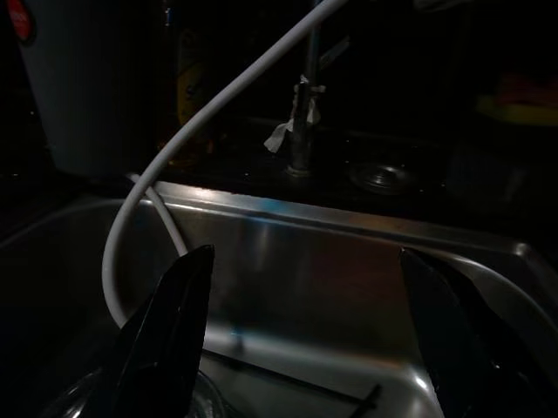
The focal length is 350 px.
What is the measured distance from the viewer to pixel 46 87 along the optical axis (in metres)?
0.366

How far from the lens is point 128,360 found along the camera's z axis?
0.208ft

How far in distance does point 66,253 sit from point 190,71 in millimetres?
258

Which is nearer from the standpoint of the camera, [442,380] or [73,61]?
[442,380]

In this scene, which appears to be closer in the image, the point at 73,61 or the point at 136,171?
the point at 73,61

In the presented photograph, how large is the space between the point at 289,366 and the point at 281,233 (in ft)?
0.611

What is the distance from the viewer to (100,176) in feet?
1.374

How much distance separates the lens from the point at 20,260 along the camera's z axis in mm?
357

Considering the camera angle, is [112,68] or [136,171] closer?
[112,68]

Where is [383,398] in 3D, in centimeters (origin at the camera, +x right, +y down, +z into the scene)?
(13.0, 24.7, 43.4)

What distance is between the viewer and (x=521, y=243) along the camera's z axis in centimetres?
38.4

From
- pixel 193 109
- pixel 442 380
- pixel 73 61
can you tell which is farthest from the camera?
pixel 193 109

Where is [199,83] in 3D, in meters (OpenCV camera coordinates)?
(-0.098, -0.146, 0.432)

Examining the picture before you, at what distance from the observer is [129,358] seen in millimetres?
64

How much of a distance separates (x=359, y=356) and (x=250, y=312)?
0.512ft

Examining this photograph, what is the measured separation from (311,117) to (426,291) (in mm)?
322

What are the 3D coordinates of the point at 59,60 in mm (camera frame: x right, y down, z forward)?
(-219, -141, 348)

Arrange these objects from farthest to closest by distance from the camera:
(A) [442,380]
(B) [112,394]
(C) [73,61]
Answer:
(C) [73,61] > (A) [442,380] > (B) [112,394]

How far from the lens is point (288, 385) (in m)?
0.446

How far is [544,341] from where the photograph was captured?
30.2 cm

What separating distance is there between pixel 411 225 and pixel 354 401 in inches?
9.06

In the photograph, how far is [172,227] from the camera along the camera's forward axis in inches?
16.97

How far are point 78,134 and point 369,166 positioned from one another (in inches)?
13.93
